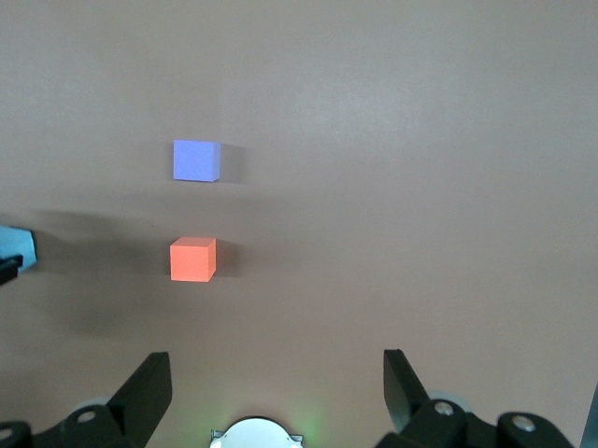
Does the spot at pixel 445,50 lie beyond 720 mm of the camera? Yes or no? No.
Compute the depth of the purple block at 196,161 in camera coordinates. Approx. 554 mm.
Depth reading at the orange block at 192,259? Approx. 585 mm.
the depth at the spot at pixel 507,134? Approx. 604 mm.
Is the spot at pixel 536,45 or is the spot at pixel 436,339 the farther one from the camera? The spot at pixel 436,339.
Next, the distance between the spot at pixel 507,134 and the purple block at 196,161. Approx. 513 mm.
